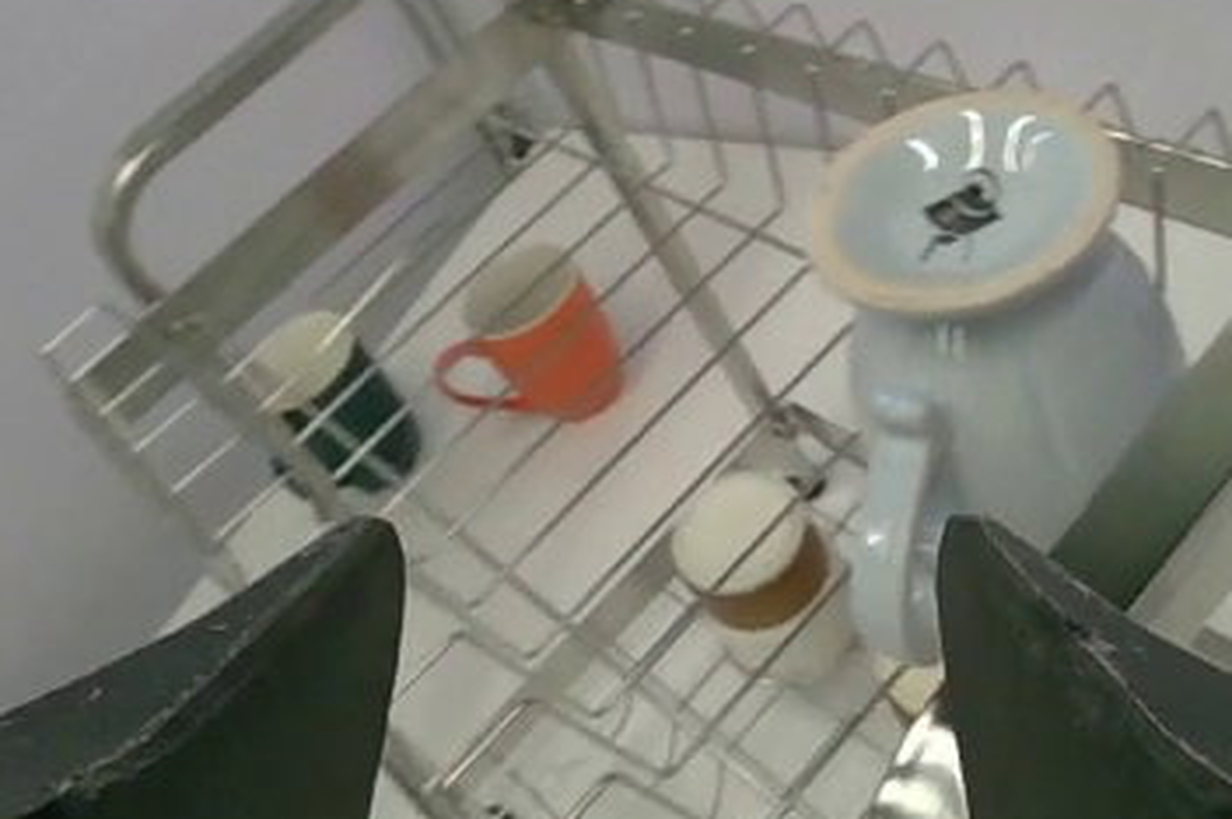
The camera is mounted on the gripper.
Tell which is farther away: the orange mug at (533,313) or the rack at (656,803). the orange mug
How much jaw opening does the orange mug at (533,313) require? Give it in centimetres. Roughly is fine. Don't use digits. nine centimetres
